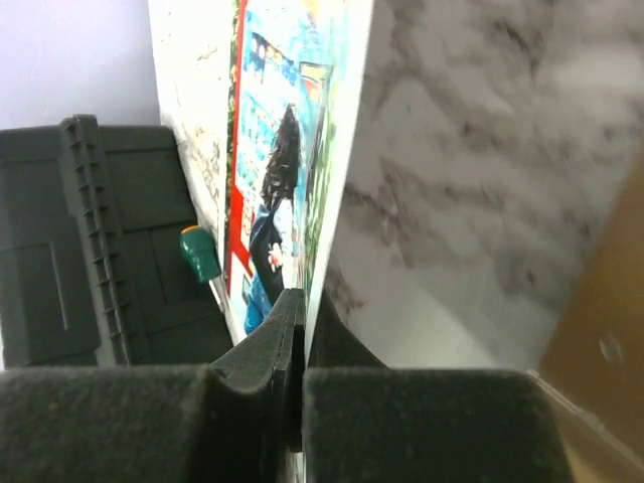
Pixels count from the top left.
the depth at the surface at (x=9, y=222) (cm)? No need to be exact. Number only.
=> 40
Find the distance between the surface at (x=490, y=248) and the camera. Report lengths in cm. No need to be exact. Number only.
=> 13
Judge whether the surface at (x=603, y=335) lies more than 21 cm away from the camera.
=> Nope
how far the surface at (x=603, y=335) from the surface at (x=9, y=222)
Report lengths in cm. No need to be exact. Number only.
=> 49
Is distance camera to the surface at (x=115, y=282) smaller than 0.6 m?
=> Yep
